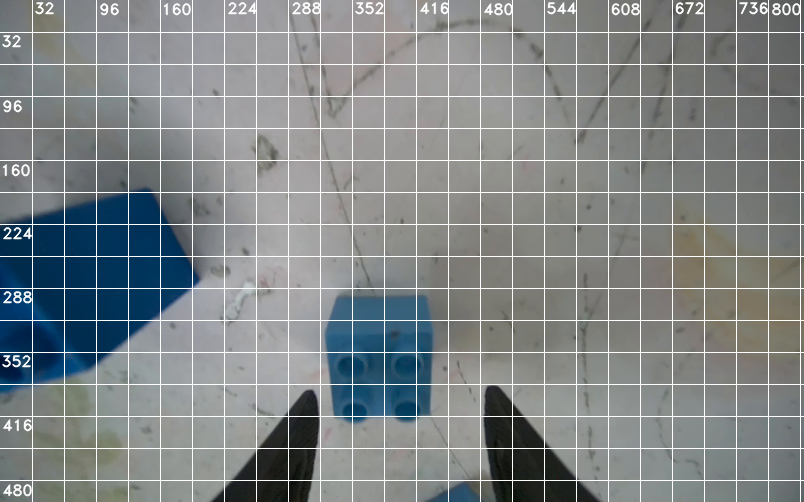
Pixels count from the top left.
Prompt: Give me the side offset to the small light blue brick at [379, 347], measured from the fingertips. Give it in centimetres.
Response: left: 0.6

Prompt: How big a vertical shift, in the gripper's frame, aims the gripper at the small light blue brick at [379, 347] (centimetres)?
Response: up: 2.6

